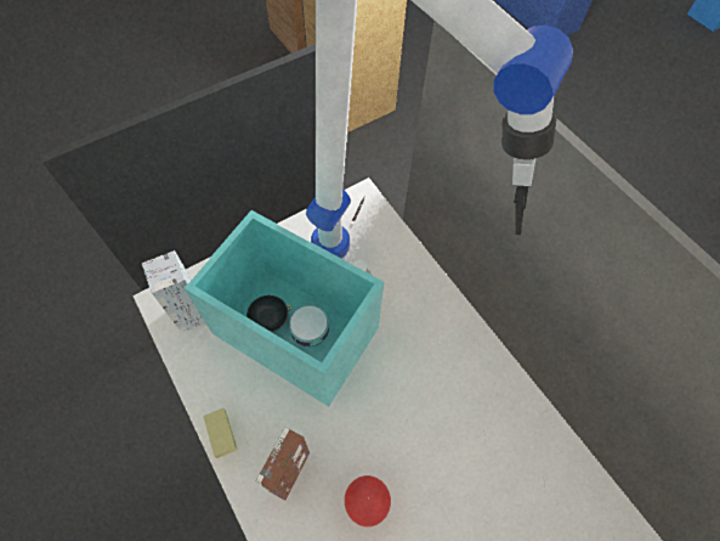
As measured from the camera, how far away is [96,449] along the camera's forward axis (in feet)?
5.262

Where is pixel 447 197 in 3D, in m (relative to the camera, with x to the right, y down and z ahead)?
(0.225, -0.187, 1.338)

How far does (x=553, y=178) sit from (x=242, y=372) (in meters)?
0.723

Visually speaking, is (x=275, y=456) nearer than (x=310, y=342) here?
Yes

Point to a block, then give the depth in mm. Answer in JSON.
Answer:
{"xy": [220, 433], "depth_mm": 997}

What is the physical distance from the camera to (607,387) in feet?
3.709

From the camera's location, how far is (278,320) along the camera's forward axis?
1.132 m

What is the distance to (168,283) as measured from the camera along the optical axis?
957 mm

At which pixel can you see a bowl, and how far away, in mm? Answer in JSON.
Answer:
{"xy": [268, 313], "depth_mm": 1140}

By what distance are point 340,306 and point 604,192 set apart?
1.818 ft

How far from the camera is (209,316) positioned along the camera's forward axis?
1000 millimetres

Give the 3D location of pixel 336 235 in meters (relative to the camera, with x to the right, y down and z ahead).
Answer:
(-0.052, -0.078, 1.155)

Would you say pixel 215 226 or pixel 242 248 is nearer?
pixel 242 248

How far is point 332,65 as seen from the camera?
731 millimetres

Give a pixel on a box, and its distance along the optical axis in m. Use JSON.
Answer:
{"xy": [173, 291], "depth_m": 0.974}

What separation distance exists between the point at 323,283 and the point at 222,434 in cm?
35.1

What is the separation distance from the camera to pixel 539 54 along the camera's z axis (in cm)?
58.1

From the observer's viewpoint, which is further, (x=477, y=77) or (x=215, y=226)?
(x=215, y=226)

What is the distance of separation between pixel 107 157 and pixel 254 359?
520 mm

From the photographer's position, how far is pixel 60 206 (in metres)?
2.038
